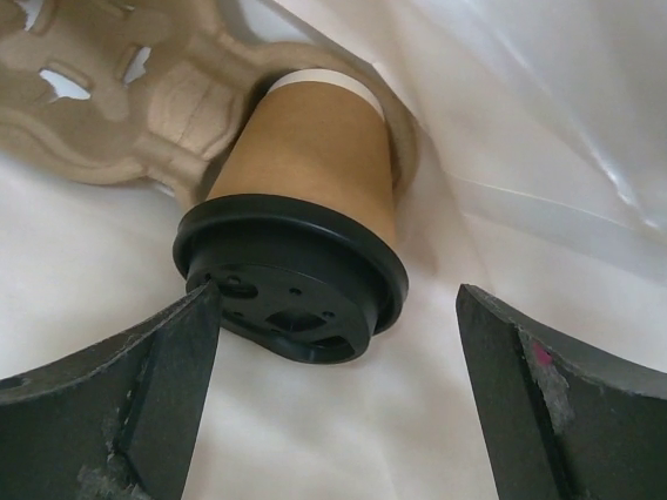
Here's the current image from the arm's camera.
<question>Estimate the camera's range to the surface at <222, 417>.</question>
<answer>339mm.</answer>
<question>Who's farther from the camera here, the surface at <106, 73> or the surface at <269, 428>?</question>
<answer>The surface at <269, 428>.</answer>
<question>Of the surface at <26, 99> and the surface at <15, 358>, which is a longer way from the camera?</question>
<answer>The surface at <15, 358>.</answer>
